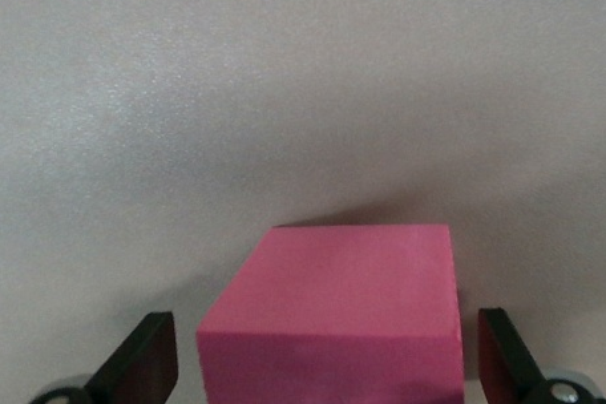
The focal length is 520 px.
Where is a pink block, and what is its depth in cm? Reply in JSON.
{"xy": [330, 342], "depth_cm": 10.9}
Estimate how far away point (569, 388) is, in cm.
10.3
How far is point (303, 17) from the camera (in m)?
0.155
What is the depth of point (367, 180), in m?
0.163
